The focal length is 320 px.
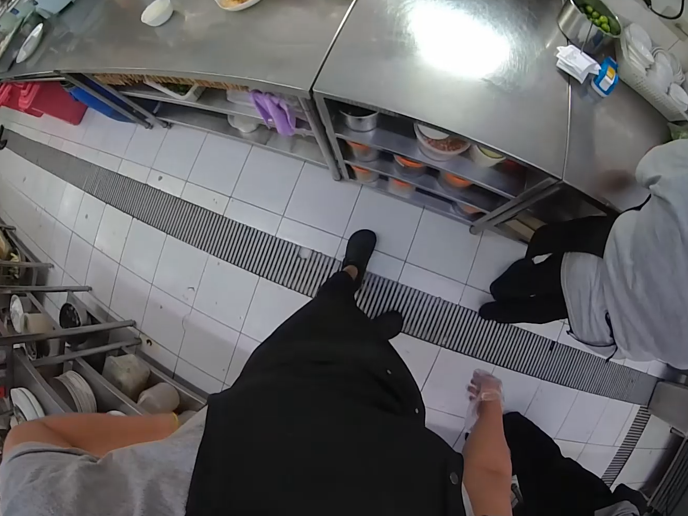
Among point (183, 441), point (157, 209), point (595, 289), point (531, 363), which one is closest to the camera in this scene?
point (183, 441)

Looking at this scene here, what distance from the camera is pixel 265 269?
152.3 centimetres

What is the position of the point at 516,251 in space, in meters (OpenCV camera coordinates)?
(0.809, -0.024, 1.341)

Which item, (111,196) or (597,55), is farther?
(111,196)

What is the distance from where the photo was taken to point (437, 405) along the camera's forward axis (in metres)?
1.356

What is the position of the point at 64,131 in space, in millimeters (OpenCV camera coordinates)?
(-2197, -986, 1653)

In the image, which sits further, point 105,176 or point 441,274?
point 105,176

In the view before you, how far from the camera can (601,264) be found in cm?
51.3

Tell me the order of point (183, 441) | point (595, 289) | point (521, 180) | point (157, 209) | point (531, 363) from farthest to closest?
1. point (157, 209)
2. point (531, 363)
3. point (521, 180)
4. point (595, 289)
5. point (183, 441)

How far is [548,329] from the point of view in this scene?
4.414 feet

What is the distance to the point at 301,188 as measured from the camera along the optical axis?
1.509 meters

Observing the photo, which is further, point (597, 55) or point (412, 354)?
point (412, 354)

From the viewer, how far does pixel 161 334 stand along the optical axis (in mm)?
1538

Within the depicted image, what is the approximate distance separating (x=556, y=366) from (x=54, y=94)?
3.912 m

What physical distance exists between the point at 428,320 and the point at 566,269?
2.670 feet

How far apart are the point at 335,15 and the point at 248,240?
1.153 m

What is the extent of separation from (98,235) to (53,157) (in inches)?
42.25

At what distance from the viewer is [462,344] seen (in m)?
1.388

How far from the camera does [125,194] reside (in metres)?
1.612

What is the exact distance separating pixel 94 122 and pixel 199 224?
129.0 cm

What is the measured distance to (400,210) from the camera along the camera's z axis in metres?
1.426

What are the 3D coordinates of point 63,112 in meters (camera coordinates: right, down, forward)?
(-2.191, -1.124, 1.586)

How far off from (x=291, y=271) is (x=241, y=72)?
1.019 meters
